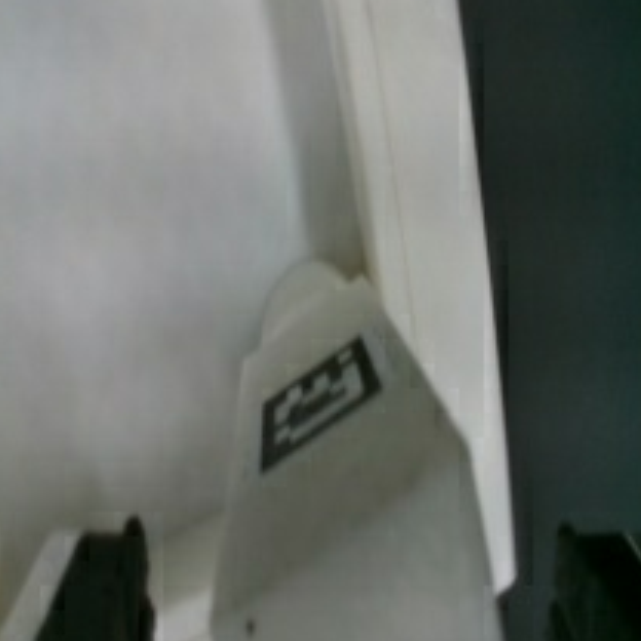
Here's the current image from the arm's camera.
What distance is the surface at (x=66, y=343) from the camera at? A rough figure will do.
Answer: It's 6 inches away.
What distance is the surface at (x=152, y=506) from the camera at? A rough figure will do.
Answer: It's 6 inches away.
What distance is the surface at (x=488, y=134) from the camera at? A rough figure will do.
Answer: It's 6 inches away.
